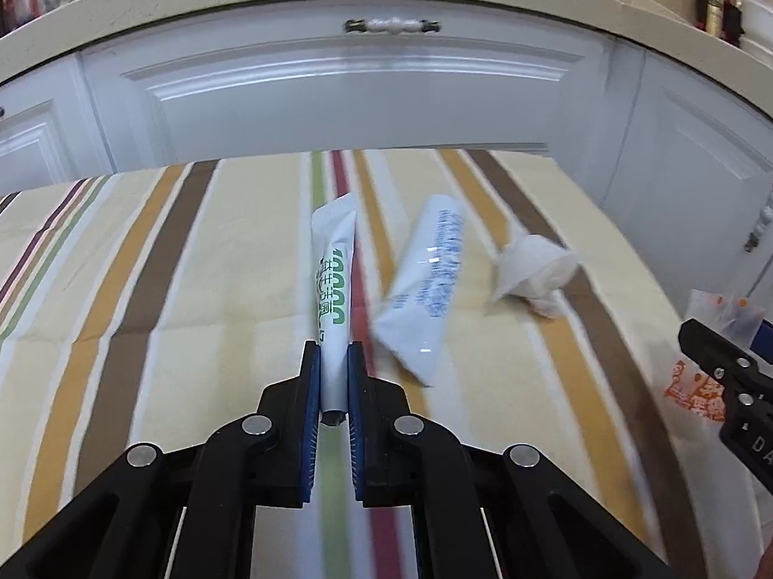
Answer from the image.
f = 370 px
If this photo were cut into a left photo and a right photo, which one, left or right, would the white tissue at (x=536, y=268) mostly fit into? right
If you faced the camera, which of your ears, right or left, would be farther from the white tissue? right
